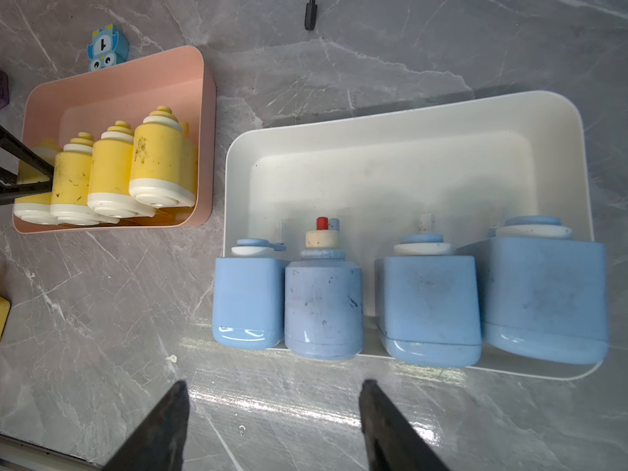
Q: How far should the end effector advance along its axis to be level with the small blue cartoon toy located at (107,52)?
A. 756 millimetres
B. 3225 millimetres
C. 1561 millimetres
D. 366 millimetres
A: D.
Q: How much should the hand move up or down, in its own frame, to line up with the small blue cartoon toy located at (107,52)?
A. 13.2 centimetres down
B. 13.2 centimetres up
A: B.
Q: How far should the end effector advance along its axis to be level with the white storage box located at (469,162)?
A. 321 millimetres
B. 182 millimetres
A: B.
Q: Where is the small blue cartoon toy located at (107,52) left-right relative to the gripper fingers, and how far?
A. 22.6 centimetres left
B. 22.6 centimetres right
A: A.
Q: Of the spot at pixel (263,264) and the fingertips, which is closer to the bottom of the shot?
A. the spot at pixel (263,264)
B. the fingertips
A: B.
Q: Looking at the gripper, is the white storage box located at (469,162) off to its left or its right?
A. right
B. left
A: A.
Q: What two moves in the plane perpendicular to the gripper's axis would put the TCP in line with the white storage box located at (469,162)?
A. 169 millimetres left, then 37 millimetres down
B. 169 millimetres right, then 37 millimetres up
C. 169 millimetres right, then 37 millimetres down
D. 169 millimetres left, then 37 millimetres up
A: B.
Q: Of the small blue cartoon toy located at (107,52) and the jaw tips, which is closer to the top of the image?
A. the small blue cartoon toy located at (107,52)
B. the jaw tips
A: A.
